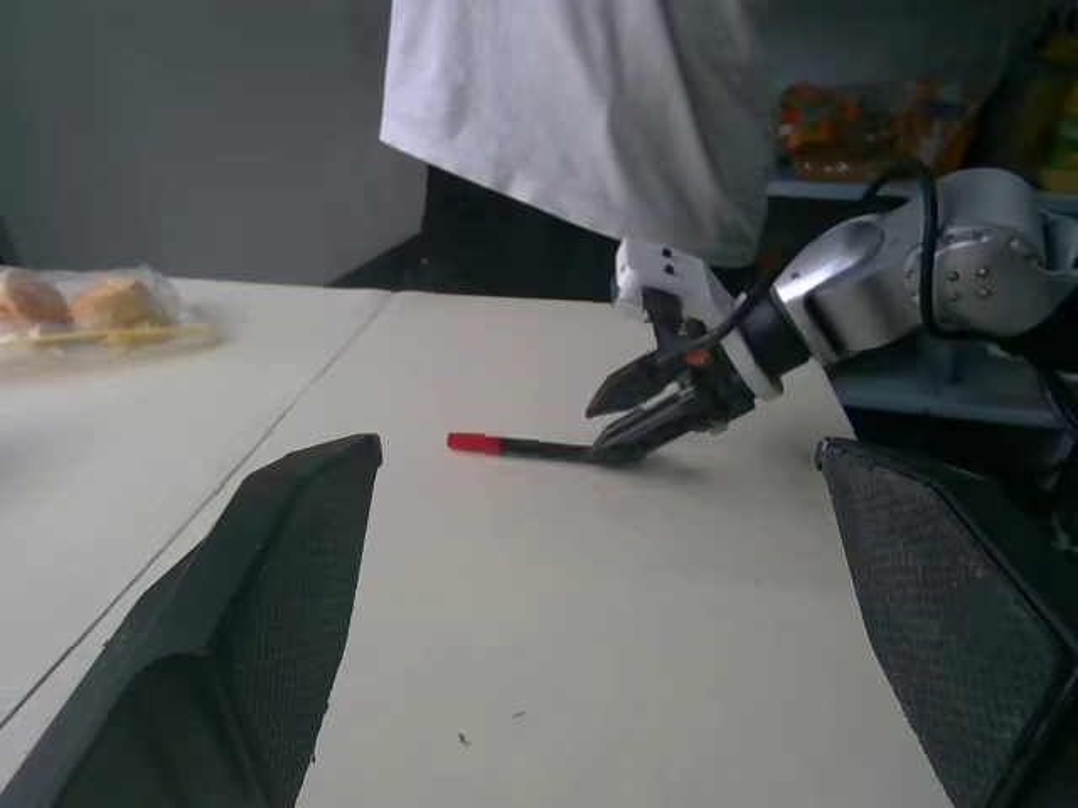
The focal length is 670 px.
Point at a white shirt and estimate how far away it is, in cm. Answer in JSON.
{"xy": [573, 101], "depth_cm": 69.9}
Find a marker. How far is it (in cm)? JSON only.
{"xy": [531, 448], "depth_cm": 41.1}
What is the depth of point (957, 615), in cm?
7.0
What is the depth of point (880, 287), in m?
0.317
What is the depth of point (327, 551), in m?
0.079
